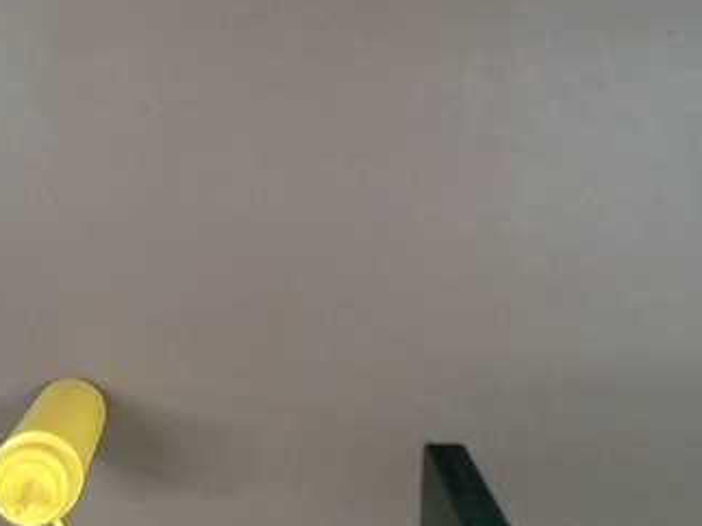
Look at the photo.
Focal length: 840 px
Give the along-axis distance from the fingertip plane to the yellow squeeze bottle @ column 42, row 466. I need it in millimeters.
242 millimeters
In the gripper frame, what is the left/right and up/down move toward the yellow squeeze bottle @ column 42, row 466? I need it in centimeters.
left by 8.5 centimeters, then down by 12.3 centimeters
